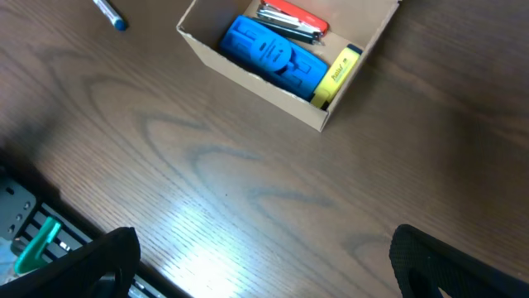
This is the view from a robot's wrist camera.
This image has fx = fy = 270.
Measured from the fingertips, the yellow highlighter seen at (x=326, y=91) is 28 cm away.
